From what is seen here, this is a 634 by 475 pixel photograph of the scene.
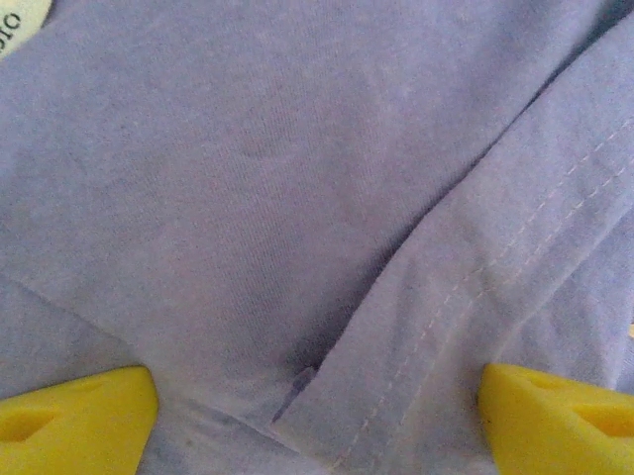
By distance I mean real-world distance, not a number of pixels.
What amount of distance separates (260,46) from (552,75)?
0.212 feet

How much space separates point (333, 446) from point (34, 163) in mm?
89

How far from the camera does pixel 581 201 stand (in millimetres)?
92

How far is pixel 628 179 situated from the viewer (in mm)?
91

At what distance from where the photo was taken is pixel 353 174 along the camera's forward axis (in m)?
0.086

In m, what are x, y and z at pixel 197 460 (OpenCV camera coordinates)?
(-0.029, 0.057, 0.099)

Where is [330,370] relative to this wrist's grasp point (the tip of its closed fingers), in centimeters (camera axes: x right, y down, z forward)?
(0.4, -0.5, -0.3)

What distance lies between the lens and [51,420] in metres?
0.069

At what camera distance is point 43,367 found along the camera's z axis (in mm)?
88

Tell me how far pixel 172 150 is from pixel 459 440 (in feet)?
0.314

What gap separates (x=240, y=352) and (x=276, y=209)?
0.118 ft

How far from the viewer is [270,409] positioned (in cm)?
9.6

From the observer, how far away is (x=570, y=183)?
91 mm

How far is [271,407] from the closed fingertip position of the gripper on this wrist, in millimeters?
13

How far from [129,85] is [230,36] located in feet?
0.073

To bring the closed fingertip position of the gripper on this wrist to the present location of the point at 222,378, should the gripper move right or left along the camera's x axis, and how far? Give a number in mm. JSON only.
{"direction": "left", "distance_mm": 22}

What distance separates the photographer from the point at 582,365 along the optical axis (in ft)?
0.323

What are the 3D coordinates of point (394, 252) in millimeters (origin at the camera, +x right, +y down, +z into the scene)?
(20, 3, 92)

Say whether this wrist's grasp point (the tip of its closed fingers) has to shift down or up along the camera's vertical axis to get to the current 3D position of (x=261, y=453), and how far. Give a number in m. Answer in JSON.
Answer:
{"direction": "down", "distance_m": 0.021}

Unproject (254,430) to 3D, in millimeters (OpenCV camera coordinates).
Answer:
(-15, 49, 99)

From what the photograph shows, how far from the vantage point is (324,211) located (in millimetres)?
87

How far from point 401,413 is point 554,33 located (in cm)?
9.2
